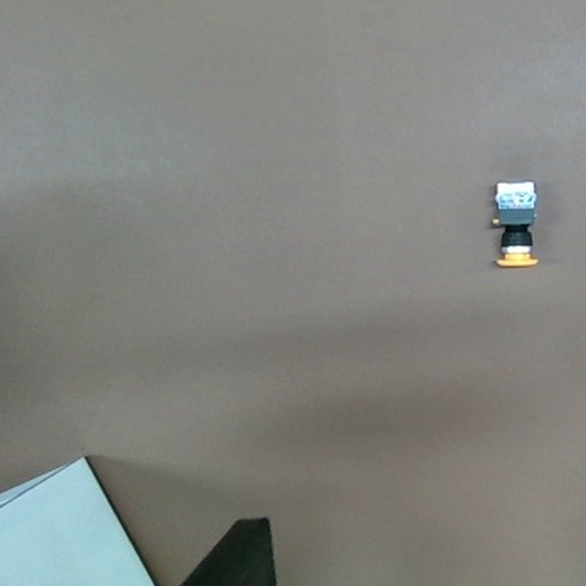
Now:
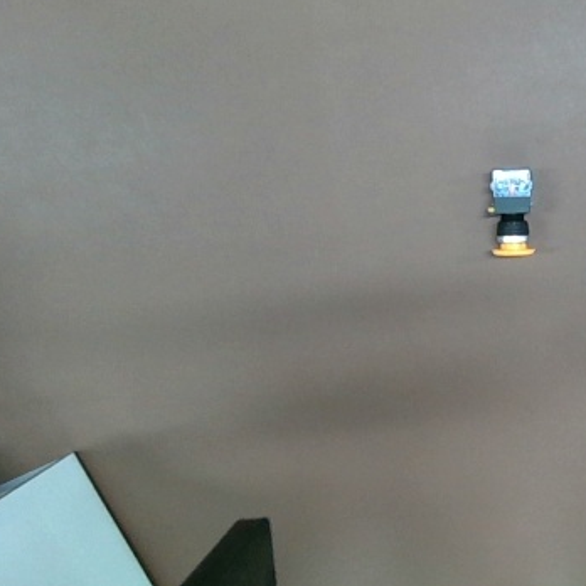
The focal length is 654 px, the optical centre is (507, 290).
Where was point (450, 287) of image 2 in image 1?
[455, 296]
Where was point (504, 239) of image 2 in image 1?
[508, 250]
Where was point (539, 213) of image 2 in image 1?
[542, 224]
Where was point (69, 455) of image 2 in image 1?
[80, 459]
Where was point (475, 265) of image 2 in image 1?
[480, 275]
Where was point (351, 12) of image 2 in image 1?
[363, 31]
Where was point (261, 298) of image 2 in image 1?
[271, 306]
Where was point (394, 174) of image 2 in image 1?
[403, 186]
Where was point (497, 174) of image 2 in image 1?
[502, 186]
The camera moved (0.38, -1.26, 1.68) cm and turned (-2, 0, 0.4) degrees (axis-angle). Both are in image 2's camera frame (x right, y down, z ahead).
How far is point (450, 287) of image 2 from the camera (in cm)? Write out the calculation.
In image 1: (455, 296)
Lens distortion: small
Corrected for the turn = (455, 296) rotated by (2, 0, -0.4) degrees = (455, 274)
Shift in y = 274 - 287 = -13 px
Pixels from centre = 274 - 290 = -16 px
Depth = (focal length * move down - pixels from centre * move ahead) / shift = (654 * (-1.26) - (-16) * 1.68) / (-13) = (-824.04 - (-26.88)) / (-13) = -797.16 / (-13) = 61.3 cm
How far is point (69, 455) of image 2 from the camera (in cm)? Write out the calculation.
In image 1: (80, 459)
Lens distortion: small
Corrected for the turn = (80, 459) rotated by (2, 0, -0.4) degrees = (85, 438)
Shift in y = 438 - 455 = -17 px
Pixels from centre = 438 - 290 = 148 px
Depth = (focal length * move down - pixels from centre * move ahead) / shift = (654 * (-1.26) - 148 * 1.68) / (-17) = (-824.04 - 248.64) / (-17) = -1072.68 / (-17) = 63.1 cm
